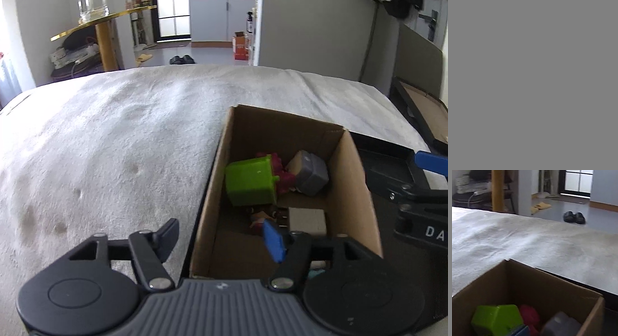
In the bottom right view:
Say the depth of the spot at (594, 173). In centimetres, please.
Around 253.1 centimetres

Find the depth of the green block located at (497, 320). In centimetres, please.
Around 22.2 centimetres

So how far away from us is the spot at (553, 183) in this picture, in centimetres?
Around 324.9 centimetres

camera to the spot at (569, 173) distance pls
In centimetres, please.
Around 313.8 centimetres

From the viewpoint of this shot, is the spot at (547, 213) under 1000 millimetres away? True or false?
False

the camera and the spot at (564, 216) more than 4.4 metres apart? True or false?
False

